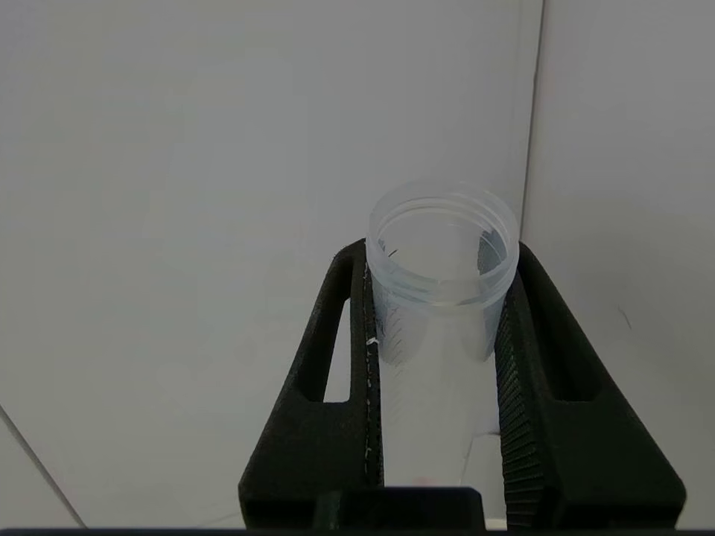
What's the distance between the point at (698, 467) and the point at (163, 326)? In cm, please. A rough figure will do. About 35 centimetres apart.
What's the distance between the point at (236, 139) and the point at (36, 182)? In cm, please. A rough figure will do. About 11 centimetres apart.
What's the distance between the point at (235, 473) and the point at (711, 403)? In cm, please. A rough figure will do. About 37 centimetres apart.
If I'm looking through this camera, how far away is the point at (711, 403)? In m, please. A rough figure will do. I'd estimate 0.24 metres.
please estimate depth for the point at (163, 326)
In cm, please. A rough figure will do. About 35 centimetres from the camera.
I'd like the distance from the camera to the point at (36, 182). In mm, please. Depth: 279 millimetres.
